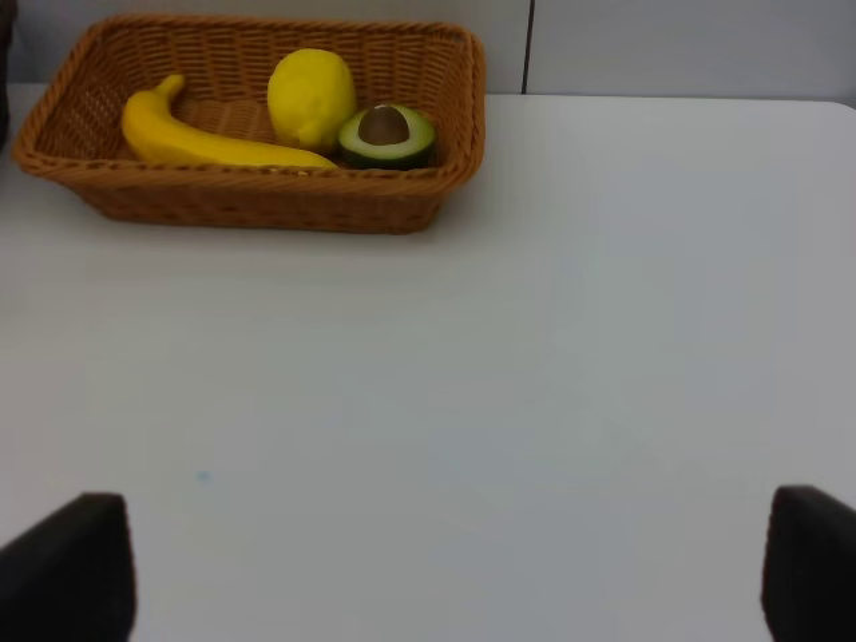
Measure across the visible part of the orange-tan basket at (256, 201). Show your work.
True size ≈ 29.8 cm
Edges: (26, 117), (485, 130)
Size in pixels = √((485 - 26)² + (130 - 117)²) = 459 px
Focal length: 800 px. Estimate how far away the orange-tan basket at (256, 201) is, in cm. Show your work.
Distance from the camera = focal length · true size / size in pixels = 800 · 29.8 / 459 = 51.9 cm
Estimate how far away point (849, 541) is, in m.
0.099
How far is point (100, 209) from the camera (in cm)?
54.0
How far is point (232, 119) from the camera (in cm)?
62.9
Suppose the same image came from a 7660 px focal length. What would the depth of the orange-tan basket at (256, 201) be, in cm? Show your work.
Distance from the camera = focal length · true size / size in pixels = 7660 · 29.8 / 459 = 497.3 cm
